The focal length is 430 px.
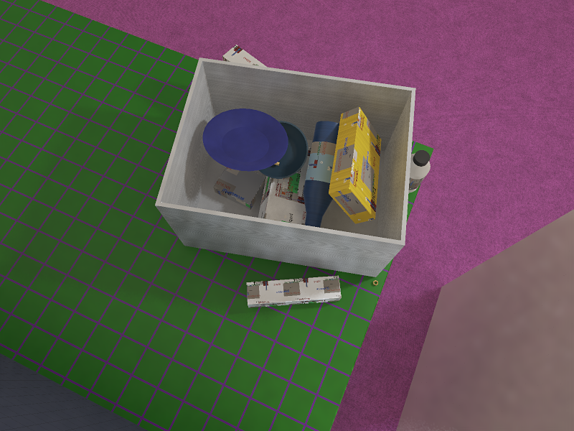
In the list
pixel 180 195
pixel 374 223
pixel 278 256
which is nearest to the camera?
pixel 180 195

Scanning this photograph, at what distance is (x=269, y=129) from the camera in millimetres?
824

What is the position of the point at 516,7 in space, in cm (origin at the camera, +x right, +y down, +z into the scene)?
(126.1, -114.3, 234.6)

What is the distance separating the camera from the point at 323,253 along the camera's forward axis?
2.551 feet

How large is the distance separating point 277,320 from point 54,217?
1.713ft

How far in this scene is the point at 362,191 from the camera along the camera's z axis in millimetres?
721

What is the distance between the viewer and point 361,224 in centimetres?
90.5

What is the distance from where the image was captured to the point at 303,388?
791 millimetres

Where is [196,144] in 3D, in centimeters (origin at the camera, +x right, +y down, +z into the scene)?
(-17.8, -13.8, 83.4)

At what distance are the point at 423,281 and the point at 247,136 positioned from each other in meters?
1.246

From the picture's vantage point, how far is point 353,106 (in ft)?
2.751

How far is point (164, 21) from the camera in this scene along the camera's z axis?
2.286 m

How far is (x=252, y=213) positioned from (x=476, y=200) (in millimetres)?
1378

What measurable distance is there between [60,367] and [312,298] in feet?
1.608

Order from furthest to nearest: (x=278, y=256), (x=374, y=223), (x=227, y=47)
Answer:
(x=227, y=47) > (x=374, y=223) > (x=278, y=256)

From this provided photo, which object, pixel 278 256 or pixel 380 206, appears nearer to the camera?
pixel 278 256

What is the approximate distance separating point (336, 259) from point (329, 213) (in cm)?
14.4

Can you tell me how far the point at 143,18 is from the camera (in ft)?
7.519

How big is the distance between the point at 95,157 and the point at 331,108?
536mm

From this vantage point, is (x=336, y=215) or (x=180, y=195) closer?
(x=180, y=195)

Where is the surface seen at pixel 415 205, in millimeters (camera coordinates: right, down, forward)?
(579, -47, 1915)

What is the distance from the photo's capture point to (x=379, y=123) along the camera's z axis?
0.877 m
